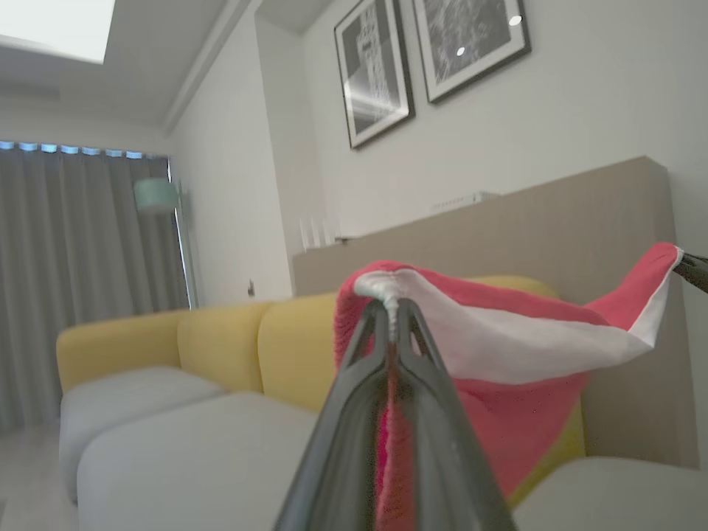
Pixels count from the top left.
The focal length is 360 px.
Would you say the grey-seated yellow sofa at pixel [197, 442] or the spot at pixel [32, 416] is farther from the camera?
The spot at pixel [32, 416]

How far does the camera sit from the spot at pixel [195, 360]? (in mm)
~2102 mm

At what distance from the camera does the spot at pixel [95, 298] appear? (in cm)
~291.5 cm

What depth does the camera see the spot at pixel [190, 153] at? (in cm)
~291.6 cm

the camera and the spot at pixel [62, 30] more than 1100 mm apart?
Yes

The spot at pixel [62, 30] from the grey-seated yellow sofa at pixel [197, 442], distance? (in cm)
~248.0 cm

